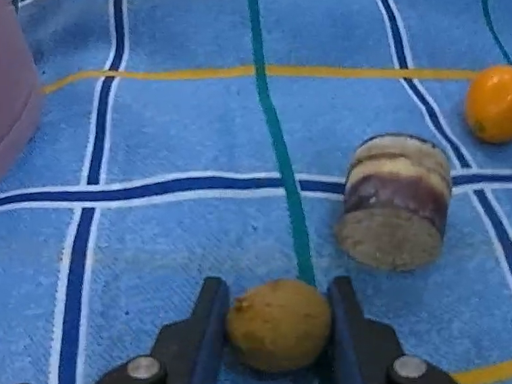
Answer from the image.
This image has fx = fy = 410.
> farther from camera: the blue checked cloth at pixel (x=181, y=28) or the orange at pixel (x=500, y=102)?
blue checked cloth
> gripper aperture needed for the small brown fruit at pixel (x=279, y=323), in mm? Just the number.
28
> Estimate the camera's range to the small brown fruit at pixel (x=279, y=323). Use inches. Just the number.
4.0
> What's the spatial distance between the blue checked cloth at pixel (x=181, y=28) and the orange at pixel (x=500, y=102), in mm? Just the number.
166
